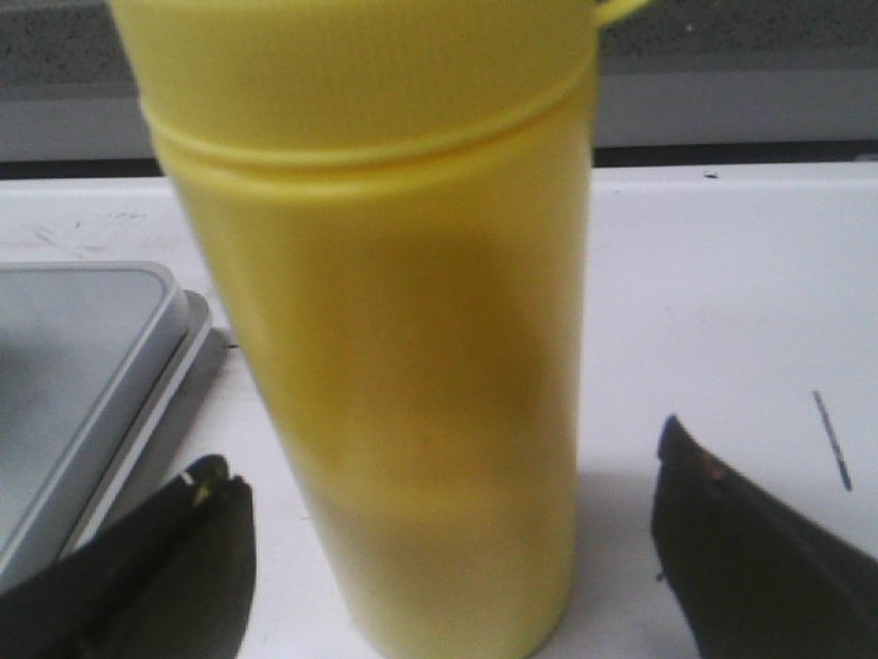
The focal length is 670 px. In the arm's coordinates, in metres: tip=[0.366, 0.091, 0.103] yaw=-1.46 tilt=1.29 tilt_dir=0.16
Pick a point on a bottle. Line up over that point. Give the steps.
Bottle: pixel (413, 345)
Going straight down, the gripper lands at: (448, 497)
Gap right in the image ≈ 0.002 m
Gap up in the image ≈ 0.000 m
Image right, in the arm's axes = (cos(yaw), sin(yaw)) = (cos(-1.46), sin(-1.46)) = (0.111, -0.994)
Image up, in the arm's axes = (-sin(yaw), cos(yaw)) = (0.994, 0.111)
Move = gap right × image right + gap up × image up = 0.002 × (0.111, -0.994) + 0.000 × (0.994, 0.111) = (0.000, -0.002) m
Goal = tip + move = (0.366, 0.091) + (0.000, -0.002) = (0.366, 0.089) m
Length of the move = √(0.000² + (-0.002)²) = 0.002 m
Lined up before the move (within 0.02 m)? 0.002 < 0.02, so yes
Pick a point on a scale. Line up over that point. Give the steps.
Scale: pixel (82, 372)
Going straight down, the gripper lands at: (448, 497)
Gap right in the image ≈ -0.118 m
Gap up in the image ≈ 0.086 m
Image right, in the arm's axes = (cos(yaw), sin(yaw)) = (cos(-1.46), sin(-1.46)) = (0.111, -0.994)
Image up, in the arm's axes = (-sin(yaw), cos(yaw)) = (0.994, 0.111)
Move = gap right × image right + gap up × image up = -0.118 × (0.111, -0.994) + 0.086 × (0.994, 0.111) = (0.072, 0.127) m
Goal = tip + move = (0.366, 0.091) + (0.072, 0.127) = (0.438, 0.218) m
Length of the move = √(0.072² + 0.127²) = 0.146 m
Lined up before the move (within 0.02 m)? 0.146 ≥ 0.02, so no
